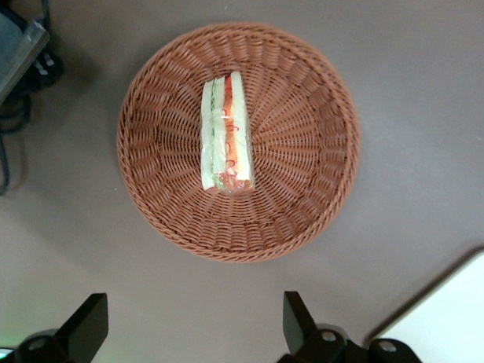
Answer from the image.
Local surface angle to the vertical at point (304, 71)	30°
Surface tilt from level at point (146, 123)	58°
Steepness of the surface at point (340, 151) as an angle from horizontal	63°
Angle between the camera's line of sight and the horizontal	74°
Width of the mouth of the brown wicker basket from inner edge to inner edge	10.7 in
